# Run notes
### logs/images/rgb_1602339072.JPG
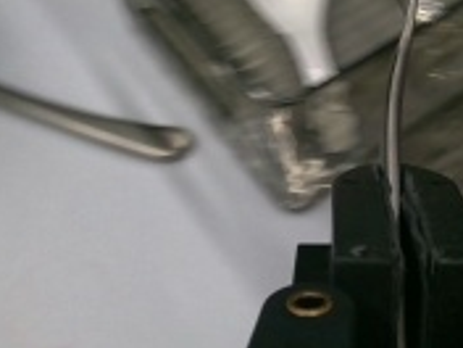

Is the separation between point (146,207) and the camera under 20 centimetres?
No
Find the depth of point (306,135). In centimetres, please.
Approx. 20.1 centimetres
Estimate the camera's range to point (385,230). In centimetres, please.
Approx. 8.2 centimetres
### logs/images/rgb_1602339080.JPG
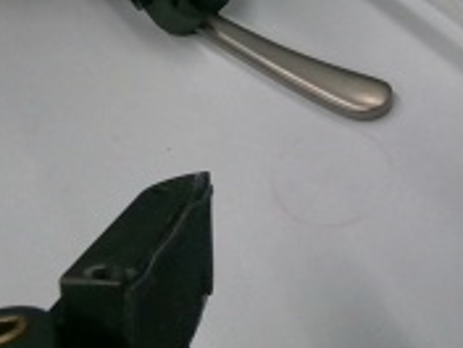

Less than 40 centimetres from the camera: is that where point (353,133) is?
Yes
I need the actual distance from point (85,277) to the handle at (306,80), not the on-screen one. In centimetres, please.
Approx. 15.1 centimetres
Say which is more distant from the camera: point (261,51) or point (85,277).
Point (261,51)
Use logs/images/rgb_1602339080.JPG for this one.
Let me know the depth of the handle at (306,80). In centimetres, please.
Approx. 20.7 centimetres
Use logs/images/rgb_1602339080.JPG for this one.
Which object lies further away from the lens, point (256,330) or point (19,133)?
Point (19,133)
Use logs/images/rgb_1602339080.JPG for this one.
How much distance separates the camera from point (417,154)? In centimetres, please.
Approx. 17.9 centimetres
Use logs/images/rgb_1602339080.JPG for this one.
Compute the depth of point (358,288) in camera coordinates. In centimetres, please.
Approx. 15.9 centimetres
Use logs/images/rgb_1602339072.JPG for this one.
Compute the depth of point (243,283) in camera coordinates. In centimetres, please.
Approx. 23.0 centimetres
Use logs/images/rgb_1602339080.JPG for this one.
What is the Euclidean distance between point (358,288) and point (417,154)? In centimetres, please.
Approx. 5.0 centimetres
